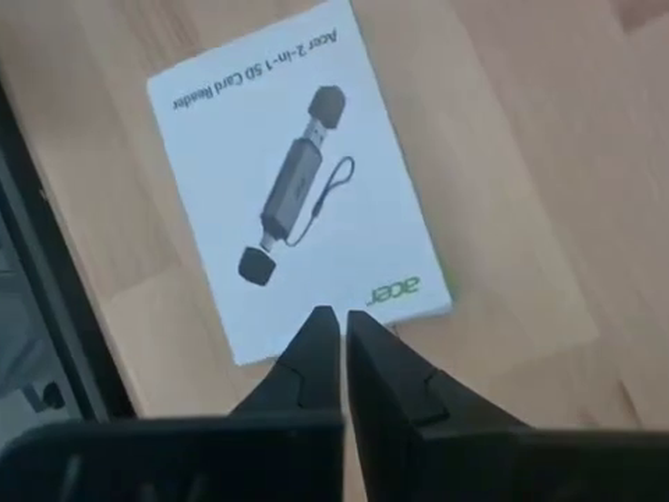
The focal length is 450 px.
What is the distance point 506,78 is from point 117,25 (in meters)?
0.161

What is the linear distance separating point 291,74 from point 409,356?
4.77 inches

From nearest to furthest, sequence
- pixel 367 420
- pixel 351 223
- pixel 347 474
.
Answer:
pixel 367 420 < pixel 351 223 < pixel 347 474

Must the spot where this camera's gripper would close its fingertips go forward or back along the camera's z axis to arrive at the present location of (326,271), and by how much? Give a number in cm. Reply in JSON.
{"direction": "forward", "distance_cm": 5.4}

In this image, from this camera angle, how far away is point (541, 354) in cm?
16.9

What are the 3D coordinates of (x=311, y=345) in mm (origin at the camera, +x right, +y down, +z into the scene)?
(-4, 16, 78)

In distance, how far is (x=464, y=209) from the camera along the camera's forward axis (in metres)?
0.170

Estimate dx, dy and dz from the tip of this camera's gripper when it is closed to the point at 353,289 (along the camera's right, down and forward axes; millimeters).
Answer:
(2, -4, 52)

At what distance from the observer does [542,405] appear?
6.70 inches

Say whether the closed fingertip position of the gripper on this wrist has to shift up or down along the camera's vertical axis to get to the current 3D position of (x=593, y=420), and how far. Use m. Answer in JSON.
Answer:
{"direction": "down", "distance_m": 0.043}

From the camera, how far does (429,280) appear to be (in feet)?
0.520

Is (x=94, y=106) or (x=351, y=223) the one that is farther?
(x=94, y=106)

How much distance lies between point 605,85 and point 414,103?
0.065m

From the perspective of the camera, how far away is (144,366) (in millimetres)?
196

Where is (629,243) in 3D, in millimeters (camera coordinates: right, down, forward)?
(103, -3, 162)

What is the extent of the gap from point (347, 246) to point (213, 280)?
0.174 feet

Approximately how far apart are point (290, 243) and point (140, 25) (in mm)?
117

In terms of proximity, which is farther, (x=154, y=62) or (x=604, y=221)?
(x=154, y=62)

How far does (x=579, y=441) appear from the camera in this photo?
0.122ft

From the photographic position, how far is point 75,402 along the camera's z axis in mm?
196

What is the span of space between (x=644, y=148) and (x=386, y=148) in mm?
89

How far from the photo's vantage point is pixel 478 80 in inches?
6.58

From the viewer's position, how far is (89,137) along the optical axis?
0.194m

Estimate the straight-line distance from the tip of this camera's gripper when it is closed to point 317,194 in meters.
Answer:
0.066

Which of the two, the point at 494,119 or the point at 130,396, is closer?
the point at 494,119

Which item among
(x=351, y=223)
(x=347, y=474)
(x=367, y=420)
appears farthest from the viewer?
(x=347, y=474)

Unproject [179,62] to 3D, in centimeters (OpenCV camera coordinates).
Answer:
(-6.5, -7.9, 18.5)
